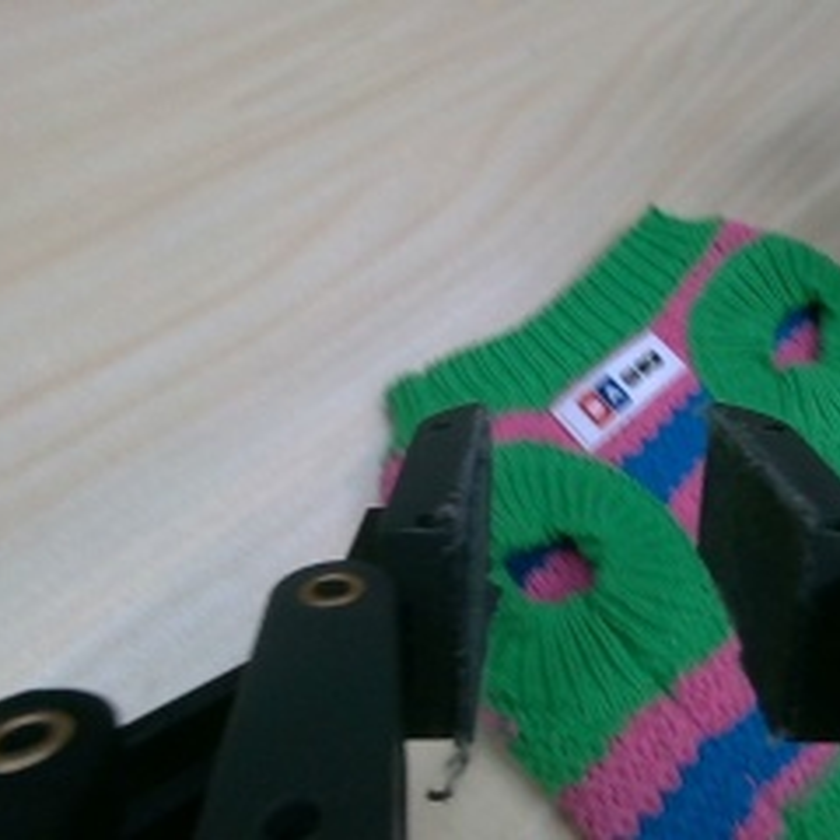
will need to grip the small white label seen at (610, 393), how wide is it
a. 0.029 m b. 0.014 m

b

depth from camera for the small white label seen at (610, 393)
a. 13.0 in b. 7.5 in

b

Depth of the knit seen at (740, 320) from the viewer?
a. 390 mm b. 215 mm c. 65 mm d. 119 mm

b

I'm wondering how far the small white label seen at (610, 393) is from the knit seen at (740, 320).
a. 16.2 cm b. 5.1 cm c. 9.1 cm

b

